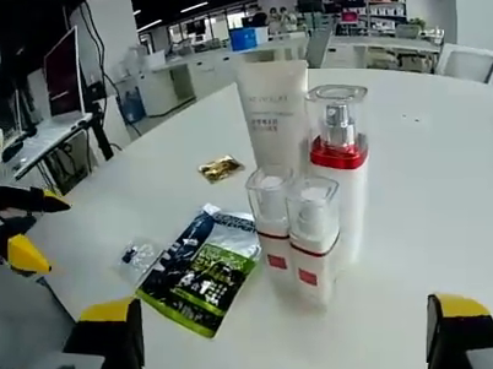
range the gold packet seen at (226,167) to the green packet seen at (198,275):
22 centimetres.
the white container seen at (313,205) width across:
3 centimetres.
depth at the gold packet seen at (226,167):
43 centimetres.
